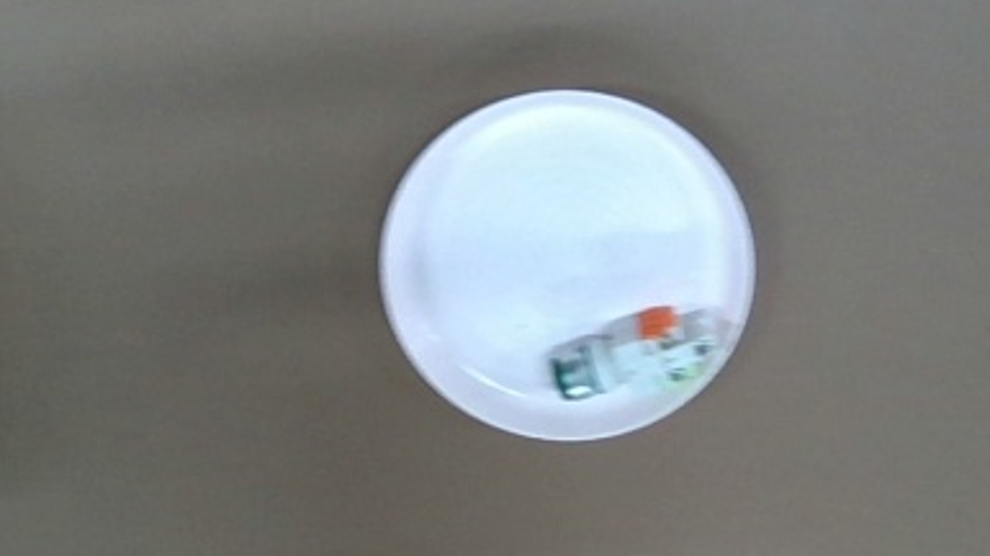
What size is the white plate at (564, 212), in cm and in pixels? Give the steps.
Physical span: about 18.7 cm
Edge pixels: (381, 265), (752, 265)
Apparent span = 752 - 381 = 371 px
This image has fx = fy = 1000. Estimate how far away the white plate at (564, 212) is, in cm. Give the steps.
Depth = focal length * physical span / apparent span = 1000 * 18.7 / 371 = 50.4 cm
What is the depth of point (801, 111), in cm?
48.7
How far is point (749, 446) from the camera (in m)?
0.54
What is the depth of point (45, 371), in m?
0.56
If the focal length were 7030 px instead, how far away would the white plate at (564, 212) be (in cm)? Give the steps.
Depth = focal length * physical span / apparent span = 7030 * 18.7 / 371 = 354.3 cm
